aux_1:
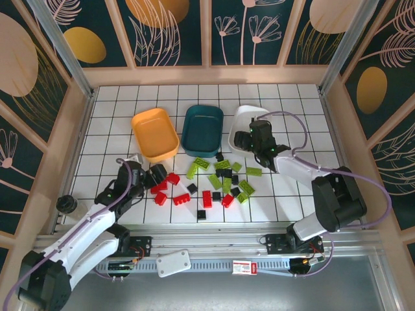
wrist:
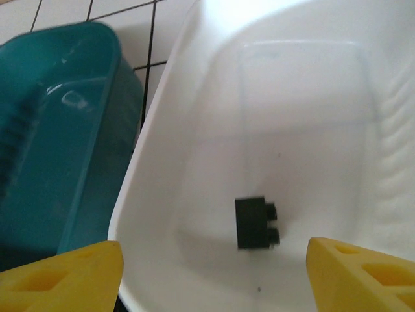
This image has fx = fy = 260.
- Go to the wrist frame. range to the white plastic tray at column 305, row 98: 210 millimetres
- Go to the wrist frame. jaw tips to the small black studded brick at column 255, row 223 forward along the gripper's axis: 54 millimetres
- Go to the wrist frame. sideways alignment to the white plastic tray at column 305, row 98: 78 millimetres right
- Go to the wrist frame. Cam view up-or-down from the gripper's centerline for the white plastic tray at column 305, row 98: up
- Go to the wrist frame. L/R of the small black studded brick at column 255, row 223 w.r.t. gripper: right
